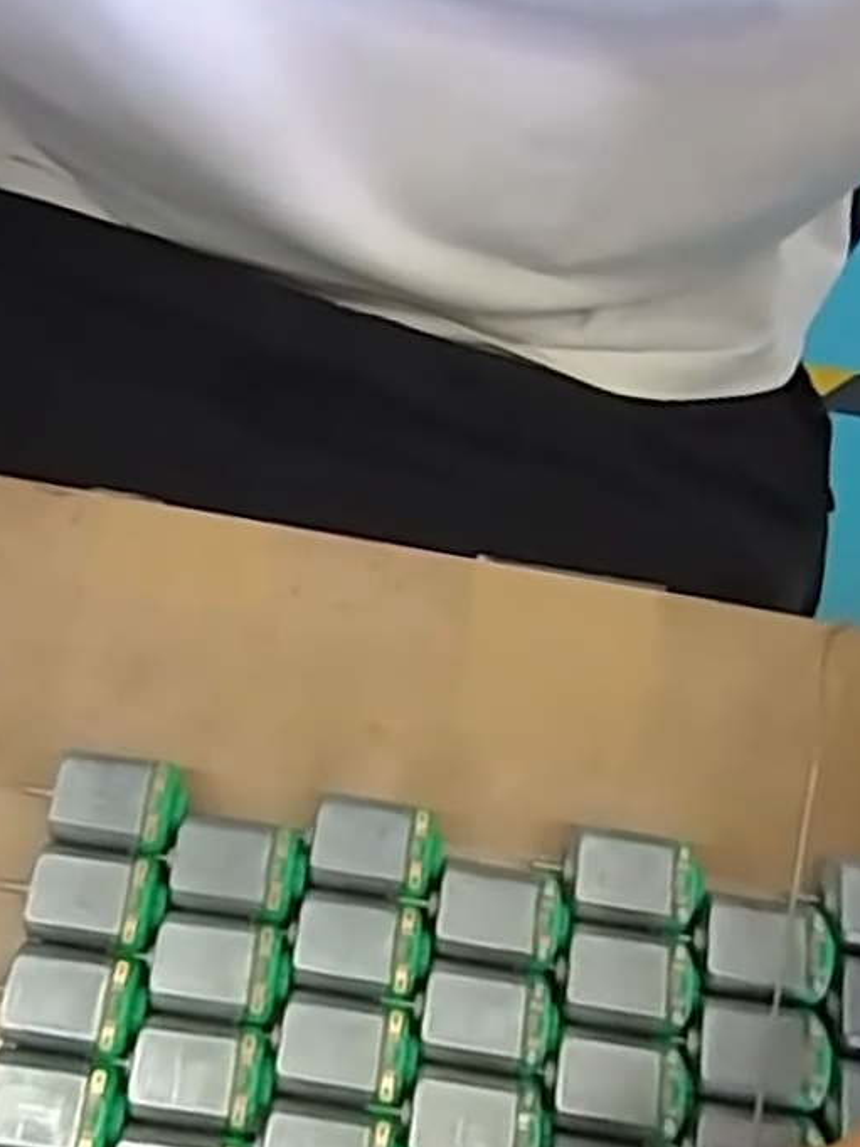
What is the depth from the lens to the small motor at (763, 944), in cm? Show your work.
Edges: (706, 950), (836, 950)
Physical span across the view ≈ 2.7 cm
Span in the image = 836 - 706 = 130 px
Focal length ≈ 1280 px
Depth = focal length · physical span / span in the image = 1280 · 2.7 / 130 = 26.6 cm
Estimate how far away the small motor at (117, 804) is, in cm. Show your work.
Edges: (48, 803), (188, 803)
Physical span across the view ≈ 2.9 cm
Span in the image = 188 - 48 = 140 px
Depth = focal length · physical span / span in the image = 1280 · 2.9 / 140 = 26.5 cm
